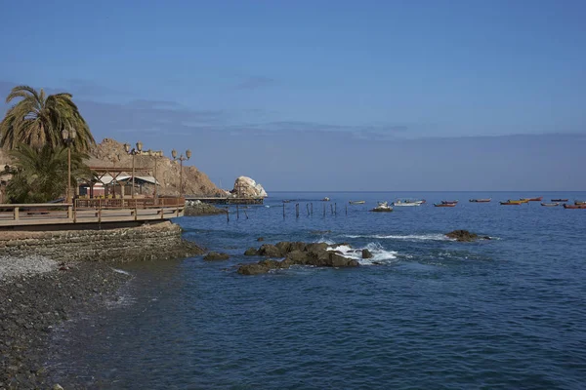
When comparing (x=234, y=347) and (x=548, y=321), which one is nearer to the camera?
(x=234, y=347)

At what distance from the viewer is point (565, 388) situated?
38.1ft

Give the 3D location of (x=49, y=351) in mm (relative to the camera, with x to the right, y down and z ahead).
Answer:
(-6428, 4135, 12750)

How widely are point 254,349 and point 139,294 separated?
322 inches

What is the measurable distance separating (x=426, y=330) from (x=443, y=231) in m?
45.2

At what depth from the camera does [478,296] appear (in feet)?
71.2

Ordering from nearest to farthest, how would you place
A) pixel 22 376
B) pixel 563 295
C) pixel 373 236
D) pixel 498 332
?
pixel 22 376 < pixel 498 332 < pixel 563 295 < pixel 373 236

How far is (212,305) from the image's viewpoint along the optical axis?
19.8 metres

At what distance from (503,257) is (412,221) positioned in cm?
4297

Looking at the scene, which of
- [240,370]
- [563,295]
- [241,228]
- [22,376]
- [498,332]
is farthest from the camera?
[241,228]

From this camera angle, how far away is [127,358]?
1292 cm

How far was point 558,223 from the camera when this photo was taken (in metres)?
72.0

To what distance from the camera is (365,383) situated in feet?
38.7

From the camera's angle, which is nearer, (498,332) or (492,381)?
(492,381)

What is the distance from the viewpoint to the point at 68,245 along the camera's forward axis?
2650 centimetres

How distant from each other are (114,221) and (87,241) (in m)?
2.03

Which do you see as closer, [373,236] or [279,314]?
[279,314]

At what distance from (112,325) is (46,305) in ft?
8.91

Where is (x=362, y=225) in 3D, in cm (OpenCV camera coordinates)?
(1021, 450, 7069)

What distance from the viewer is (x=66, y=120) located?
36.2 m

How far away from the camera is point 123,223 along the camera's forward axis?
2947 centimetres

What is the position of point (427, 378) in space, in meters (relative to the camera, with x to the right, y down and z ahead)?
(3.37, 4.62, 12.13)

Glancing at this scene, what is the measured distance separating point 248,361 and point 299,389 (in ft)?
7.57
